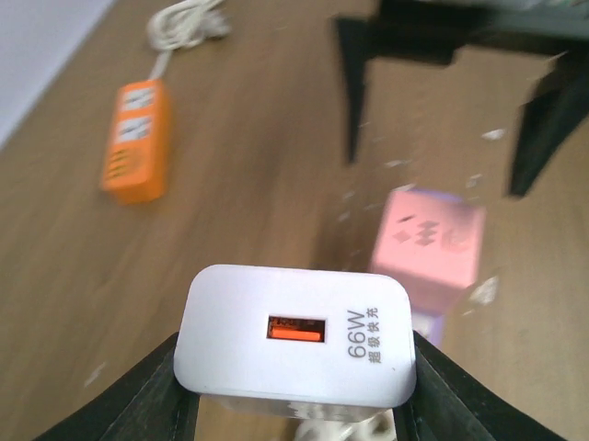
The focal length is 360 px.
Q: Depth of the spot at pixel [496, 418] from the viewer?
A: The spot at pixel [496, 418] sits 5.7 centimetres from the camera.
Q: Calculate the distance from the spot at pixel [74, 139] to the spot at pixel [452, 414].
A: distance from the spot at pixel [74, 139] to the spot at pixel [452, 414] is roughly 50.6 centimetres
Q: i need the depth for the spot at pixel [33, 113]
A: The camera depth at the spot at pixel [33, 113] is 48.1 centimetres.
